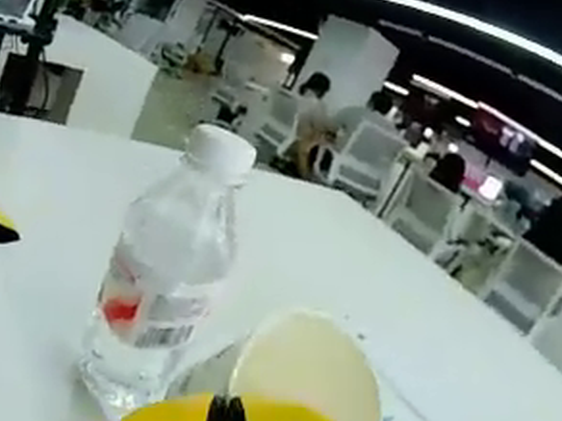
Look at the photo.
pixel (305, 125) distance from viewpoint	343 centimeters.
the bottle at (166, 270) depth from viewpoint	18 centimeters.
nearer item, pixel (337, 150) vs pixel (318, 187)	Pixel (318, 187).
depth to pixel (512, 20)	323 centimeters.
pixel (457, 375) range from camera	49 centimeters.
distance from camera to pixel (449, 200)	250 centimeters.
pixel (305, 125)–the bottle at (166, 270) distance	334 centimeters.
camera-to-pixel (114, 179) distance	53 centimeters.
